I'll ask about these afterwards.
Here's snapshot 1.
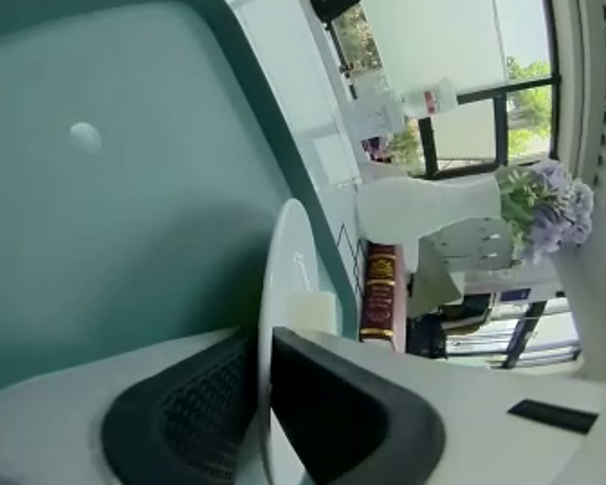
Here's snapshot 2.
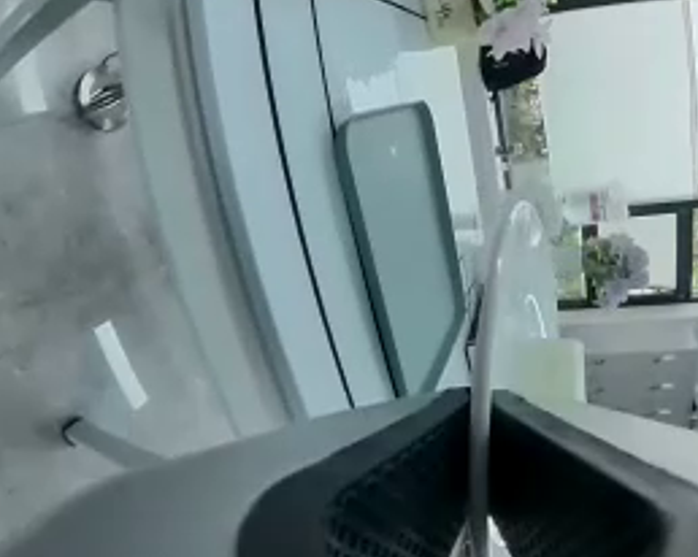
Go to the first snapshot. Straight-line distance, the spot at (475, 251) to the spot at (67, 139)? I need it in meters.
3.5 m
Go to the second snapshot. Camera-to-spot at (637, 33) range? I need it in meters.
2.1 m
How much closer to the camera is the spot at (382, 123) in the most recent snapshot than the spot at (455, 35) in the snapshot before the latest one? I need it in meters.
1.6 m
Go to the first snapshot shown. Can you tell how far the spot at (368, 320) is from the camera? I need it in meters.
0.4 m
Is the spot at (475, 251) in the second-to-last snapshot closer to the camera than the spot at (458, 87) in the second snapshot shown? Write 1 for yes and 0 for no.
0
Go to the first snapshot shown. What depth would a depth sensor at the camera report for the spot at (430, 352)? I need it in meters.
2.6 m
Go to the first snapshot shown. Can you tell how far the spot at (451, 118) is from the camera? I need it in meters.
2.6 m
